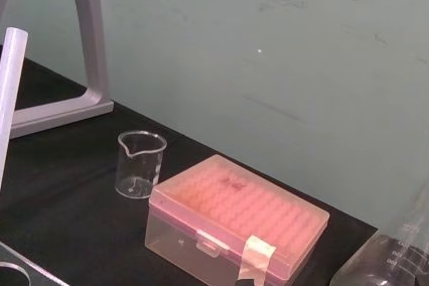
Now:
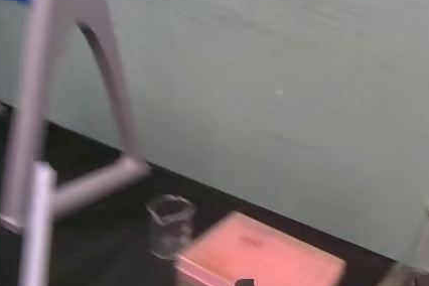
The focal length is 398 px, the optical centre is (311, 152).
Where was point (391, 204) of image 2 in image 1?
[361, 179]
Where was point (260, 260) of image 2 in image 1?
[241, 203]
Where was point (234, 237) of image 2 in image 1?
[214, 178]
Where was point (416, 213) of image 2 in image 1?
[385, 190]
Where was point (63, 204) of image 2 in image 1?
[13, 128]
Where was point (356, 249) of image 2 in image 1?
[334, 211]
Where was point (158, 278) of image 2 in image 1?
[122, 216]
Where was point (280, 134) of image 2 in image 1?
[255, 96]
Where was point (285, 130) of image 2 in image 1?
[261, 92]
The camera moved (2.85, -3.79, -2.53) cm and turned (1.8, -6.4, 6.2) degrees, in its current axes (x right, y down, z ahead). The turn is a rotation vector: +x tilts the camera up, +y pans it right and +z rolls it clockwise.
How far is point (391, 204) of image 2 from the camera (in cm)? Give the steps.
Same point in image 1: (361, 179)
Lens distortion: small
With the camera's turn undone = (361, 179) rotated by (-1.8, 6.4, -6.2) degrees = (410, 184)
Shift in y = 184 − 204 = -20 px
Pixels from centre = 184 − 152 = 32 px
Depth = (focal length × move down − pixels from centre × move ahead) / shift = (398 × (-3.79) − 32 × (-2.53)) / (-20) = (-1508.42 − (-80.96)) / (-20) = -1427.46 / (-20) = 71.4 cm
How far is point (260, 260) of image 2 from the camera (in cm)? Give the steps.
Same point in image 1: (241, 203)
Lens distortion: small
With the camera's turn undone = (241, 203) rotated by (-1.8, 6.4, -6.2) degrees = (292, 220)
Shift in y = 220 − 260 = -40 px
Pixels from centre = 220 − 152 = 68 px
Depth = (focal length × move down − pixels from centre × move ahead) / shift = (398 × (-3.79) − 68 × (-2.53)) / (-40) = (-1508.42 − (-172.04)) / (-40) = -1336.38 / (-40) = 33.4 cm
